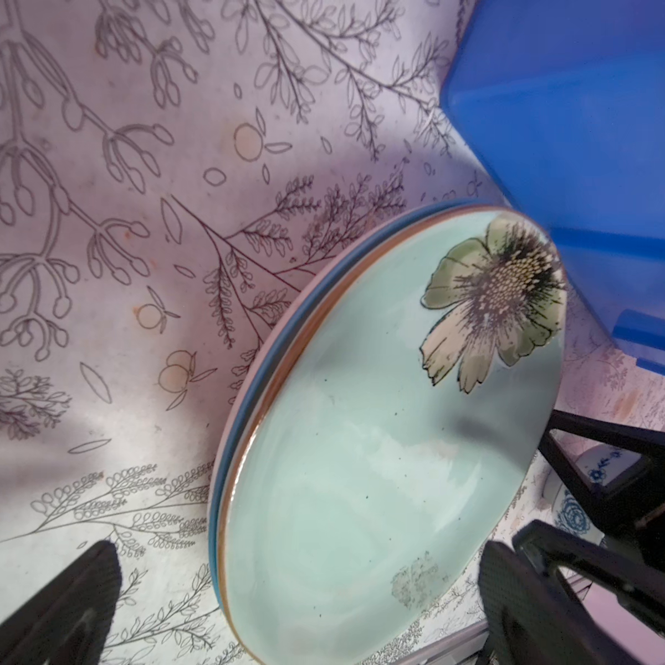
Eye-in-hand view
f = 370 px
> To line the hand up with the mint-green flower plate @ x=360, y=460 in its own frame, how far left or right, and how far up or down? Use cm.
Right by 2.6 cm, down by 2.3 cm.
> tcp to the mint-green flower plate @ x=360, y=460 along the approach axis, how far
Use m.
About 0.060 m.
